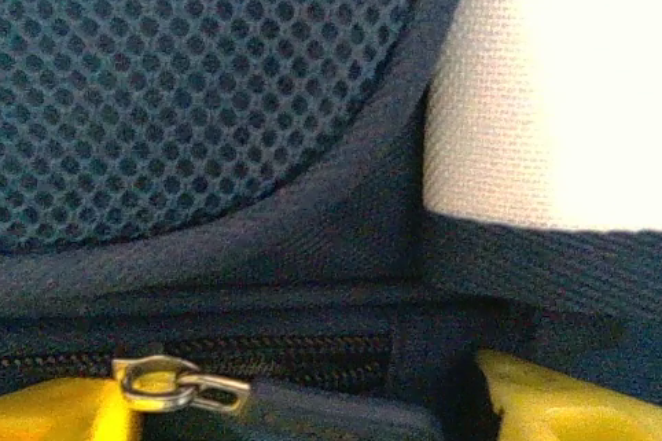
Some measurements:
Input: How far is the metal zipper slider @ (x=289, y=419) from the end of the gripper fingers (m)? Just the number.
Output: 0.019
